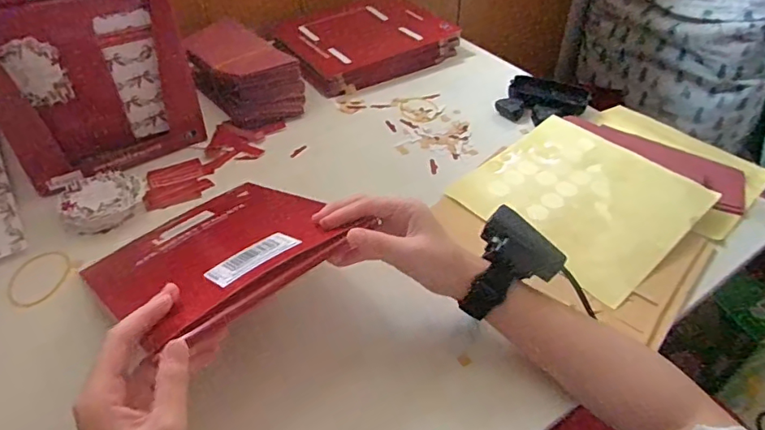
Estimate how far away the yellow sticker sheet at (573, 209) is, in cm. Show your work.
Endpoints: (446, 193), (718, 196)
Actual size ≈ 31.4 cm
Size in the image = √((718 - 446)² + (196 - 193)²) = 272 px
Focal length ≈ 510 px
Distance = focal length × actual size / size in the image = 510 × 31.4 / 272 = 58.9 cm
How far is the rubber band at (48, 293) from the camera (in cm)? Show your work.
Endpoints: (8, 300), (69, 256)
Actual size ≈ 7.3 cm
Size in the image = √((69 - 8)² + (300 - 256)²) = 75 px
Distance = focal length × actual size / size in the image = 510 × 7.3 / 75 = 49.6 cm
